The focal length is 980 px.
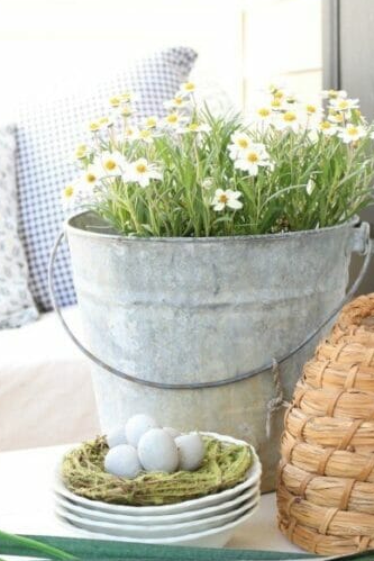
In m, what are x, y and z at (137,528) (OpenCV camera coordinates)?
(-0.04, 0.20, 0.81)

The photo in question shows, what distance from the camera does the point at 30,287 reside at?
6.97 ft

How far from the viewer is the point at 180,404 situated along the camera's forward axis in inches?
39.6

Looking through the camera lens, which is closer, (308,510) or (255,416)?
(308,510)

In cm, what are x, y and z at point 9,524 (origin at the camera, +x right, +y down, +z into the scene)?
(-17, 23, 95)

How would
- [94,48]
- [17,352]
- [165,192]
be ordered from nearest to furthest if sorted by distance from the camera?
[165,192] → [17,352] → [94,48]

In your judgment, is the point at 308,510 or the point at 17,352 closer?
the point at 308,510

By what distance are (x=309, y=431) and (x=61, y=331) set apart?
3.76 feet

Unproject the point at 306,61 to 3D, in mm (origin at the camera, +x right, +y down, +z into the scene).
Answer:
(298, -549, 2429)

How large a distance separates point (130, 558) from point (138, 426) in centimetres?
16

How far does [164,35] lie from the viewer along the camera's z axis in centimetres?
300

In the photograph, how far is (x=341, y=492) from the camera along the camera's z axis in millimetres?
832

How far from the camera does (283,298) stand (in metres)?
0.97

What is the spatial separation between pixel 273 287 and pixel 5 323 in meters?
1.12

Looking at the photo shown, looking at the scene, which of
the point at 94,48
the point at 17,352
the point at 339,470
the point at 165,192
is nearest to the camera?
the point at 339,470

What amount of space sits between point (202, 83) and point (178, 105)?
1.43 metres

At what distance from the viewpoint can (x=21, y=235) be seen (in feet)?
7.03

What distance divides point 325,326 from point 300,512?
0.77ft

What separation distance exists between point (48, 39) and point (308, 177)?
205cm

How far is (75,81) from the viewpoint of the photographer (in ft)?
7.52

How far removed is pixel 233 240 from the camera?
36.8 inches

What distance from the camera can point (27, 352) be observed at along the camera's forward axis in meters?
1.83

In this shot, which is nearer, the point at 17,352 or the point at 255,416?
the point at 255,416
